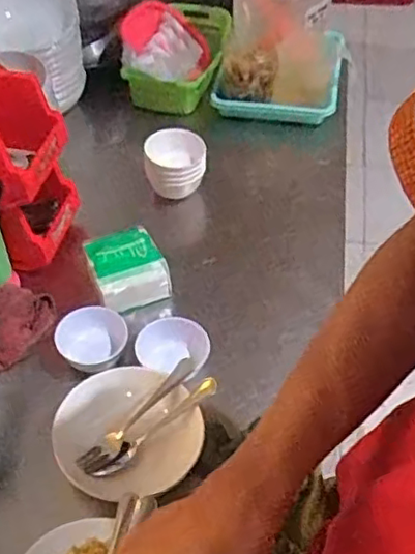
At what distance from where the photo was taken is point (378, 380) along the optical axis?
0.429 meters

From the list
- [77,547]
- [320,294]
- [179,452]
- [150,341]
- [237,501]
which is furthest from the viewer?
[320,294]

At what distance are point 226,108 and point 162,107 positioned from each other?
125mm

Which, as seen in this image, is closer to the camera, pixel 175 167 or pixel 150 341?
pixel 150 341

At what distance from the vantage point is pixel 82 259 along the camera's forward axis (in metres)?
1.041

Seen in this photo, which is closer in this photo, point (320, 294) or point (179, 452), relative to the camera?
point (179, 452)

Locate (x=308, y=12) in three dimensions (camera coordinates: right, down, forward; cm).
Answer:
(16.5, -43.1, 116.9)

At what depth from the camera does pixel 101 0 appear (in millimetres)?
1208

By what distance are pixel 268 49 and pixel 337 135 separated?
18.6 centimetres

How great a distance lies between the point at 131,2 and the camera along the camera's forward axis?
1.270 metres

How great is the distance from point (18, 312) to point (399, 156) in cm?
57.1

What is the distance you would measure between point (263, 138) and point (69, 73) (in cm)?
35.4

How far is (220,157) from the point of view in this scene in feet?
3.684

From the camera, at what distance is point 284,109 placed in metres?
1.183

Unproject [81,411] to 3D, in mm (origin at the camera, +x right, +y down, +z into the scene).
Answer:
(-151, 161, 735)

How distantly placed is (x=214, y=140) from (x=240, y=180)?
0.090 meters

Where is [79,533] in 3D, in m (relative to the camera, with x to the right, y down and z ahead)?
(-0.136, 0.272, 0.632)

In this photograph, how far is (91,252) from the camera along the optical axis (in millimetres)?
876

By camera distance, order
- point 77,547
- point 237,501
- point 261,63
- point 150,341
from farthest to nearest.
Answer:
point 261,63 > point 150,341 > point 77,547 > point 237,501

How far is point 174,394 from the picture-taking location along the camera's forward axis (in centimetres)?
75.2

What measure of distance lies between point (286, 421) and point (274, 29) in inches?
36.18

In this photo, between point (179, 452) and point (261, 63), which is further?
point (261, 63)

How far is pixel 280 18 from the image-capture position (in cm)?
116.4
